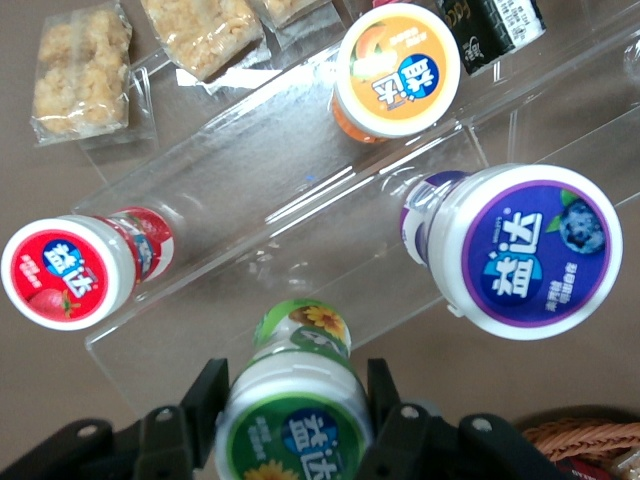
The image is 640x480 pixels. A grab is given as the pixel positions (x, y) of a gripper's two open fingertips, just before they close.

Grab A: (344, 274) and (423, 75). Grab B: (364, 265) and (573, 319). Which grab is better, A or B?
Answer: B

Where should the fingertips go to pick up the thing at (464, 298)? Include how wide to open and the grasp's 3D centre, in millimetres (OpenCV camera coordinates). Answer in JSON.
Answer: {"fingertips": [[450, 329], [538, 142]], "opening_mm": 77, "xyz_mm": [64, 0, 145]}

